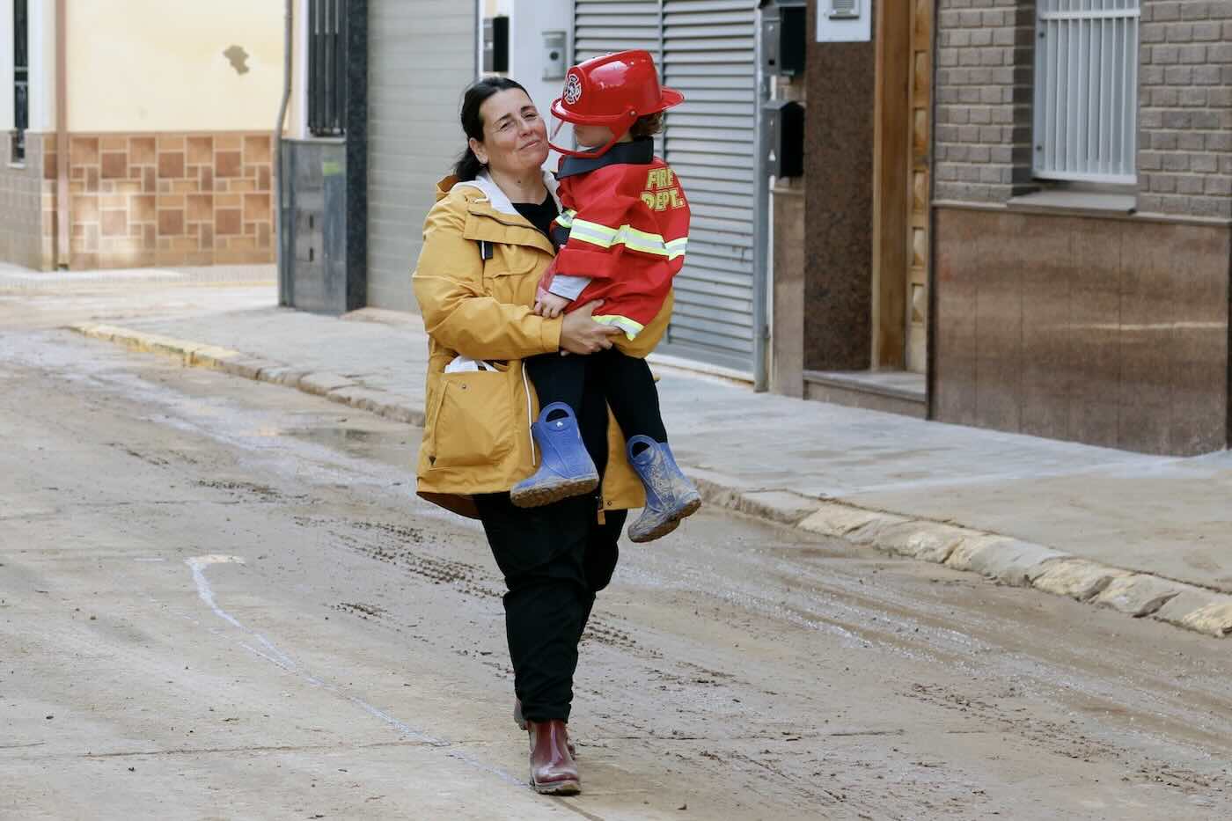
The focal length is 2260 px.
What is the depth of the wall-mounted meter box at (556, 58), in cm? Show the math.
Edge pixels: (555, 30), (555, 81)
Actual size ≈ 41.4 cm
Apparent size = 81 - 30 = 51 px
Depth = focal length * actual size / apparent size = 2260 * 41.4 / 51 = 1834.6 cm
